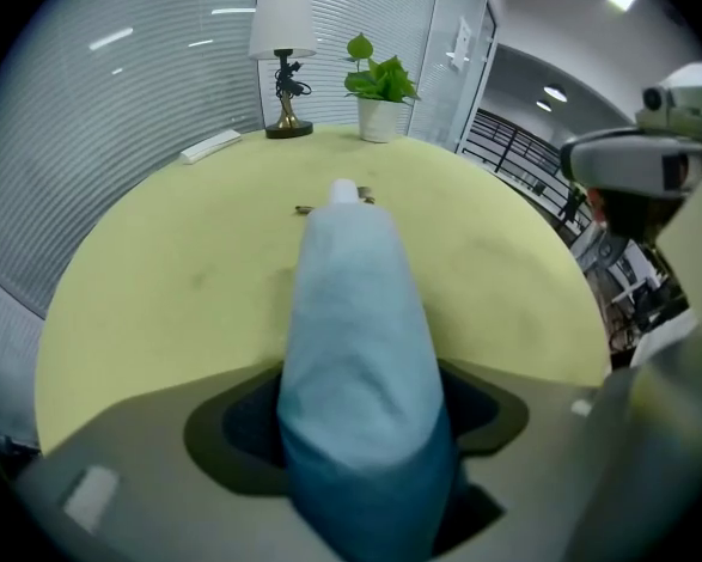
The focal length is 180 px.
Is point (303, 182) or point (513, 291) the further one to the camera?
point (303, 182)

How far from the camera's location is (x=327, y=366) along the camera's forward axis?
6.5 cm

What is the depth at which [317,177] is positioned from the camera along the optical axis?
240 millimetres

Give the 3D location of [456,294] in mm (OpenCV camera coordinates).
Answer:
(91, 13, 142)

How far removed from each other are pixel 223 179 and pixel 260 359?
0.294 m

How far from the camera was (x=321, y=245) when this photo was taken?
0.096 meters

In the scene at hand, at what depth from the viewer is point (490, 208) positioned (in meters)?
0.235

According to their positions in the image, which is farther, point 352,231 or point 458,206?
point 458,206

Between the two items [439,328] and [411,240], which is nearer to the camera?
[439,328]

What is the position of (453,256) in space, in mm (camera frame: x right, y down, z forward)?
(105, -25, 167)

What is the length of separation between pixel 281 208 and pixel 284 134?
33.0 cm

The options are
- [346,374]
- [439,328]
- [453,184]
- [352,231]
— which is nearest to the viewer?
[346,374]

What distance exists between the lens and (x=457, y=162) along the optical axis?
13.67 inches

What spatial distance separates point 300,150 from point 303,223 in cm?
25.0

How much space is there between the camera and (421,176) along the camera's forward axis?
269 millimetres

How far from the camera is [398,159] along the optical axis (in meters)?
0.306

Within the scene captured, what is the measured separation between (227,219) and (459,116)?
2.688 meters

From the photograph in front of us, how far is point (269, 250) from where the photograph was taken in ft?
0.514

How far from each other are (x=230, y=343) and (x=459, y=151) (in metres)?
3.222

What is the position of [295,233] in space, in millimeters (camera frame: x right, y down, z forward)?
(-54, -46, 170)

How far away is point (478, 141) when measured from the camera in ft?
6.399

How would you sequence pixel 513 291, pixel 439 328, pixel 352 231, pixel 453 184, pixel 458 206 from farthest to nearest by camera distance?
pixel 453 184 > pixel 458 206 > pixel 513 291 > pixel 439 328 > pixel 352 231

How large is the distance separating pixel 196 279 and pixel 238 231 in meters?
0.065
